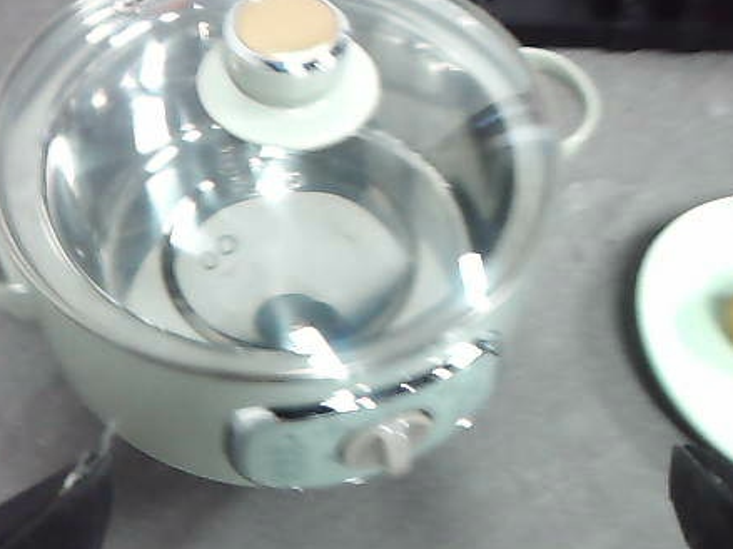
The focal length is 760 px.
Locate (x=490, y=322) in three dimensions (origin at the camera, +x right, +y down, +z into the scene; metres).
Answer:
(0.050, 0.020, 0.303)

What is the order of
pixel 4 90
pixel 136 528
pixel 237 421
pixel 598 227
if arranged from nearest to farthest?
pixel 237 421, pixel 4 90, pixel 136 528, pixel 598 227

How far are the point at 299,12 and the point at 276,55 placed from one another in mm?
24

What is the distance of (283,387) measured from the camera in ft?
0.901

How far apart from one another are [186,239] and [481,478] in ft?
0.674

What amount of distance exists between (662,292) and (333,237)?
0.208 metres

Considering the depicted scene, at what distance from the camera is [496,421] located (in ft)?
1.364

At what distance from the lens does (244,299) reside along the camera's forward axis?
41.2cm

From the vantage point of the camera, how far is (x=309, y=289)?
424 mm

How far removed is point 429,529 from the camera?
38.1 cm

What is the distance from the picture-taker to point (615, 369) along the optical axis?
43.8cm

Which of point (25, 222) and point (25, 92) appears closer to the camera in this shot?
point (25, 222)

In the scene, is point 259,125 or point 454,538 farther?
point 454,538

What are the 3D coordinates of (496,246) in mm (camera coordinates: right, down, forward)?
(57, -12, 328)

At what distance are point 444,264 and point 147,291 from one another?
0.159 meters

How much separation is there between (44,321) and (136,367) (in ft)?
0.193

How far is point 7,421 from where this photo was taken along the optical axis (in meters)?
0.403

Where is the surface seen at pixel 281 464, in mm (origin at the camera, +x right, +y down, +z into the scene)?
(-34, 77, 309)

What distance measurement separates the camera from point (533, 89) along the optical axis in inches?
14.37

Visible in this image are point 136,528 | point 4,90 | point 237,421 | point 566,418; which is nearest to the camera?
point 237,421

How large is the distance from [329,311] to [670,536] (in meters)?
0.214

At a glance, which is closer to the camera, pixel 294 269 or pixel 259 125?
pixel 259 125

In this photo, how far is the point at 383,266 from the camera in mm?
434
